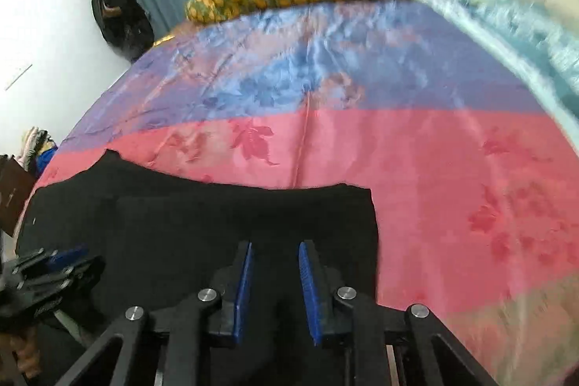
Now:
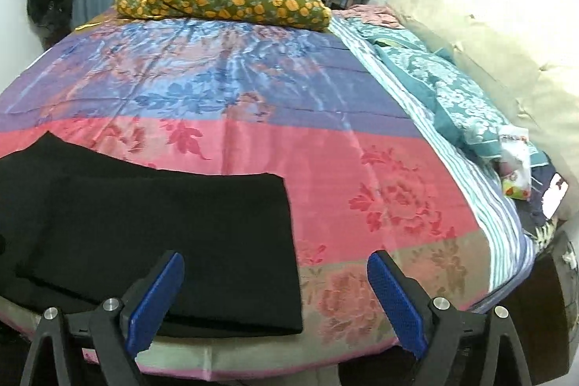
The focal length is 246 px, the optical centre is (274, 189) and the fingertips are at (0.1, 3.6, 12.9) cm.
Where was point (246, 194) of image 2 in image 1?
[316, 214]
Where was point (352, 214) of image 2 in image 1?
[472, 236]
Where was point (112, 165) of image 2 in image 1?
[162, 181]
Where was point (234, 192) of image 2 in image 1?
[299, 212]
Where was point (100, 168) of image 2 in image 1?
[149, 186]
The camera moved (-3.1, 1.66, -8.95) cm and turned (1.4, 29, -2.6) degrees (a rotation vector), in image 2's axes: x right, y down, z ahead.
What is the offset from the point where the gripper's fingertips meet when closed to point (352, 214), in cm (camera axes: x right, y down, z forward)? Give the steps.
Match in image 1: (472, 236)
Lens distortion: too large to triangulate
Depth by eye ~ 29.9 cm
Right of the camera ~ 9.8 cm
Down from the camera ~ 3.1 cm
Offset = (right, down, depth) - fingertips = (9.8, 3.1, 29.9) - (0.1, 3.6, 12.9) = (9.7, -0.5, 17.0) cm
Would the fingertips close on that exact spot? no
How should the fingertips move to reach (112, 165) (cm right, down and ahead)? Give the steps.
Match in image 1: (162, 181)
Lens distortion: too large to triangulate
Depth by eye ~ 25.8 cm
Right of the camera ~ -20.2 cm
Down from the camera ~ -3.1 cm
Offset = (right, down, depth) - fingertips = (-20.2, -3.1, 25.8) - (0.1, 3.6, 12.9) = (-20.3, -6.7, 12.9) cm
Would the fingertips close on that exact spot? no
